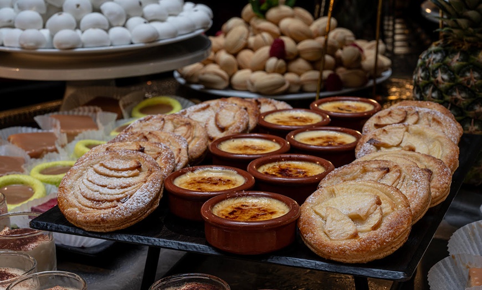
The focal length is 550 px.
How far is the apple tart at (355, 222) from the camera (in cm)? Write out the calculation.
Endpoints: (297, 223), (412, 223)
Actual size ≈ 27.5 cm
Apparent size = 412 - 297 = 115 px
Distance = focal length · actual size / apparent size = 550 · 27.5 / 115 = 131.5 cm
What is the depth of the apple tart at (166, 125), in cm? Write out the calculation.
Endpoints: (132, 122), (204, 158)
Actual size ≈ 28.8 cm
Apparent size = √((204 - 132)² + (158 - 122)²) = 80 px
Distance = focal length · actual size / apparent size = 550 · 28.8 / 80 = 198.0 cm
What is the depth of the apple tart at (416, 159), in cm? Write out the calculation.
Endpoints: (367, 154), (442, 201)
Actual size ≈ 25.5 cm
Apparent size = √((442 - 367)² + (201 - 154)²) = 89 px
Distance = focal length · actual size / apparent size = 550 · 25.5 / 89 = 157.6 cm
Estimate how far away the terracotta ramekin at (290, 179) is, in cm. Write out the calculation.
Endpoints: (249, 163), (317, 187)
Actual size ≈ 20.5 cm
Apparent size = √((317 - 249)² + (187 - 163)²) = 72 px
Distance = focal length · actual size / apparent size = 550 · 20.5 / 72 = 156.6 cm
